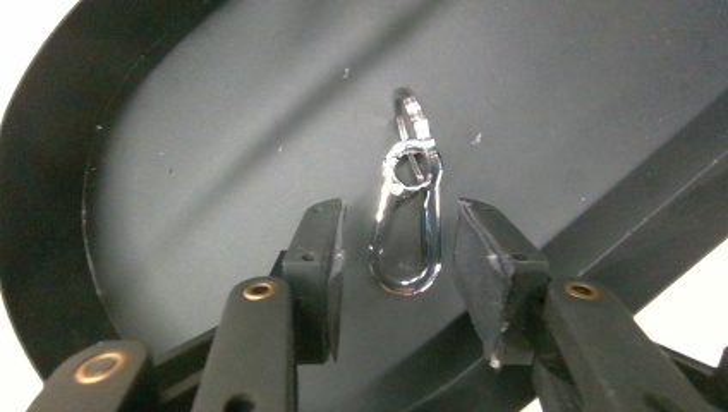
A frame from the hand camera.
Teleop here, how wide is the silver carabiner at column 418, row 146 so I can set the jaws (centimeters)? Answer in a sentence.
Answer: The real width of the silver carabiner at column 418, row 146 is roughly 1.9 cm.
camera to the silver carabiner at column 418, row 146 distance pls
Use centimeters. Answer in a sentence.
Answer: From the lens, the silver carabiner at column 418, row 146 is about 12.2 cm away.
